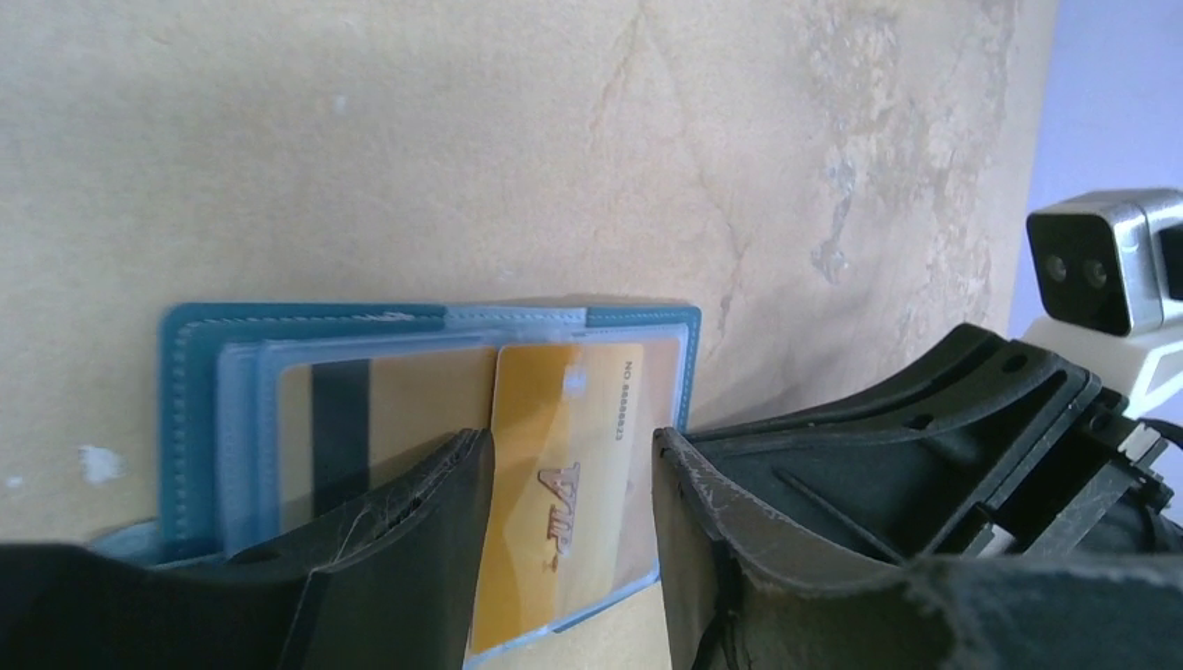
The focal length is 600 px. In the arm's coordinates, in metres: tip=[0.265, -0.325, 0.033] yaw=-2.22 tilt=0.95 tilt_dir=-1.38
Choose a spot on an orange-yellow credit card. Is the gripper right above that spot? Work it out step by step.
Orange-yellow credit card: at (568, 384)
Going straight down, the gripper lands at: (517, 421)
Offset right in the image ≈ 0.019 m
Offset up in the image ≈ 0.007 m
Image right, in the arm's axes = (cos(yaw), sin(yaw)) = (cos(-2.22), sin(-2.22)) = (-0.605, -0.797)
Image up, in the arm's axes = (-sin(yaw), cos(yaw)) = (0.797, -0.605)
Move = offset right * image right + offset up * image up = 0.019 * (-0.605, -0.797) + 0.007 * (0.797, -0.605) = (-0.006, -0.019) m
New position = tip + move = (0.265, -0.325) + (-0.006, -0.019) = (0.259, -0.344) m
Distance to move = sqrt((-0.006)^2 + (-0.019)^2) = 0.01992 m
Lined up (within 0.02 m)? 0.01992 < 0.02, so yes
